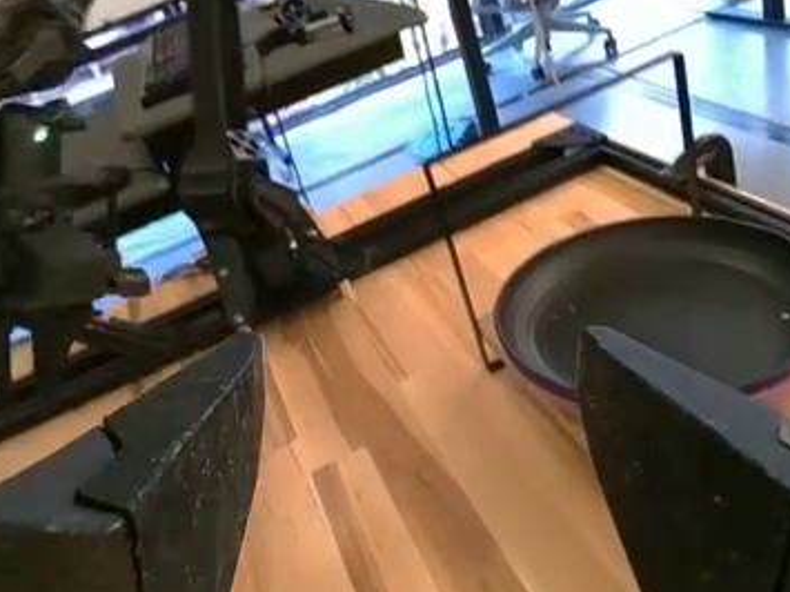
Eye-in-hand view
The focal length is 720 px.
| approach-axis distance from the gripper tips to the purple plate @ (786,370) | 8.9in |
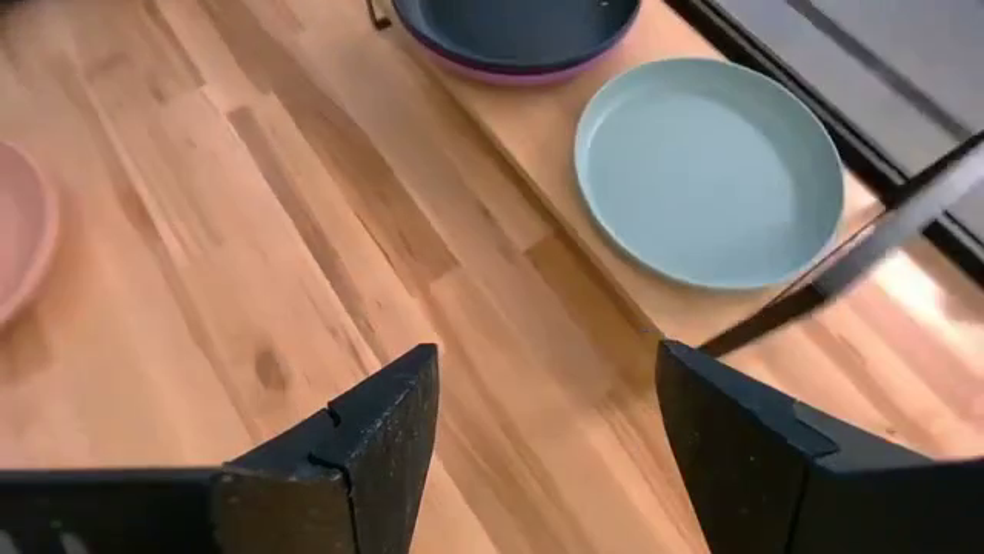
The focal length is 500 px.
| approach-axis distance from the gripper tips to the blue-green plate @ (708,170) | 10.5in |
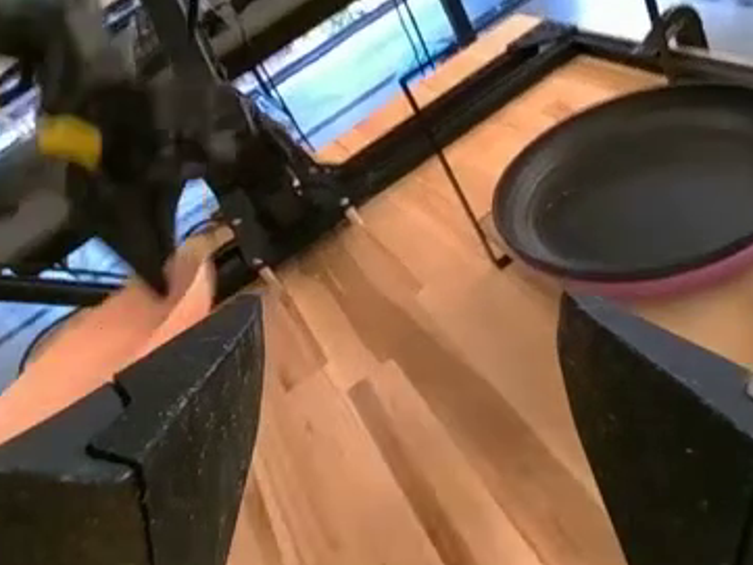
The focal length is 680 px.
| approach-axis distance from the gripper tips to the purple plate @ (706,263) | 8.9in |
